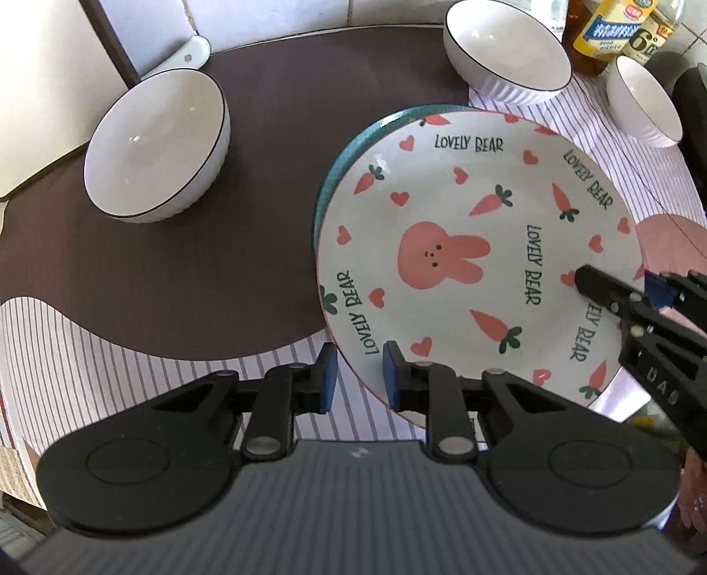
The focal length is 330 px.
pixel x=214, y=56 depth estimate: 24.0 cm
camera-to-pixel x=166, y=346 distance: 21.4 cm
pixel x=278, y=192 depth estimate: 23.4 cm
